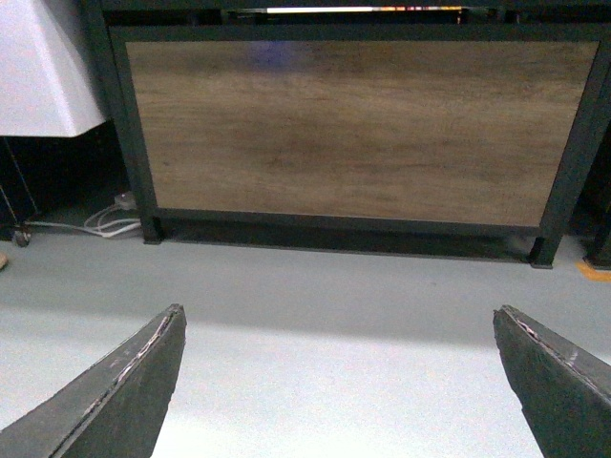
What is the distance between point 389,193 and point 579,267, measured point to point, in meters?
The direct distance between point 389,193 and point 579,267 works out to 0.565 m.
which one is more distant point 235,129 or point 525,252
In this photo, of point 235,129 and point 525,252, the more distant one is point 525,252.
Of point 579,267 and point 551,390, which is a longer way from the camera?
As for point 579,267 and point 551,390, the farther away is point 579,267.
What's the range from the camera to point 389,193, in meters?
The image puts point 389,193 at a depth of 0.944 m.
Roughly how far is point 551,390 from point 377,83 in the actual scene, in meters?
Point 551,390 and point 377,83 sit about 0.827 m from each other.
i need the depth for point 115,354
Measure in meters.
Point 115,354 has a depth from the camera of 0.078 m.
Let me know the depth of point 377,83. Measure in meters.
The z-distance from the camera to point 377,83 is 0.818 m.
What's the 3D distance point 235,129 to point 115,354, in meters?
The 3D distance between point 235,129 and point 115,354 comes to 0.882 m.
